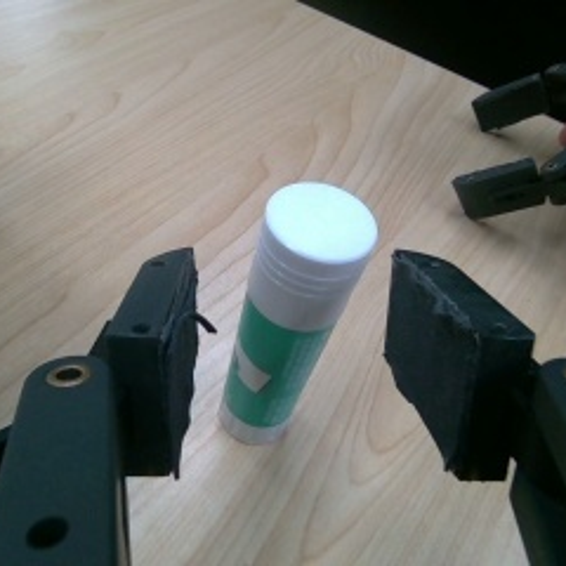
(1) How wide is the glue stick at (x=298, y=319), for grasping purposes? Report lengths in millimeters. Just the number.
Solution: 22
